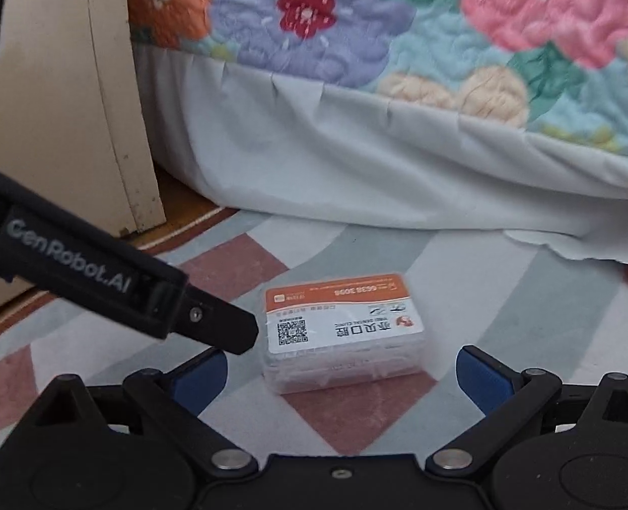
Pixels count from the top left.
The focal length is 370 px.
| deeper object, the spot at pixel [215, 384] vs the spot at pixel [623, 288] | The spot at pixel [623, 288]. |
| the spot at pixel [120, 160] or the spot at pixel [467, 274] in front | The spot at pixel [467, 274]. |
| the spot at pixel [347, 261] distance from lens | 26.9 cm. |
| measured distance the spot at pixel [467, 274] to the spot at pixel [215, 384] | 17.9 cm. |
